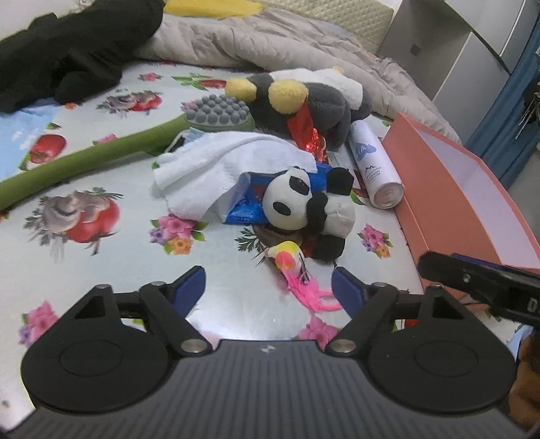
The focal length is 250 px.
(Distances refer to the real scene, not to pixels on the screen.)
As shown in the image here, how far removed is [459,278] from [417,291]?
0.639ft

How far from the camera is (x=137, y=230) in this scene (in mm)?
229

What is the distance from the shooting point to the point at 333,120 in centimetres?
37.3

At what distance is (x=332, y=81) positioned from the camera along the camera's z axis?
427mm

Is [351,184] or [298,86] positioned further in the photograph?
[298,86]

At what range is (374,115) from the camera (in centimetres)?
66.2

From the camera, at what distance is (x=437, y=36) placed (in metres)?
1.345

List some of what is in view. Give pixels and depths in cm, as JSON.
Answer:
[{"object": "white cloth", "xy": [229, 159], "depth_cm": 25.3}, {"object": "open pink box", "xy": [452, 209], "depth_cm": 26.2}, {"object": "small panda plush", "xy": [304, 206], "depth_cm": 24.4}, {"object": "blue packet", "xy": [246, 206], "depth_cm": 27.3}, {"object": "white spray can", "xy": [374, 165], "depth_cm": 37.0}, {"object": "grey quilt", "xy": [270, 40], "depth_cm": 56.5}]

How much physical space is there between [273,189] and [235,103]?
0.183 m

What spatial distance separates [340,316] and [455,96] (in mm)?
2171

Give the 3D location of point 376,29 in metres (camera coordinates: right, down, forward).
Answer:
(0.833, -1.432, 1.453)

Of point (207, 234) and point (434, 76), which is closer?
point (207, 234)

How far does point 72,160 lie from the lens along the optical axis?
0.749 ft

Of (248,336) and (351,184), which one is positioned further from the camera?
(351,184)

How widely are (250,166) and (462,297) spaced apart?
0.286 m

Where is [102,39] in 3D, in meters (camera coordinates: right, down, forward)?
(-0.326, -0.338, 0.320)

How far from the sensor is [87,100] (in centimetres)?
34.4

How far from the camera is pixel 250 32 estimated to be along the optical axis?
57.0 cm
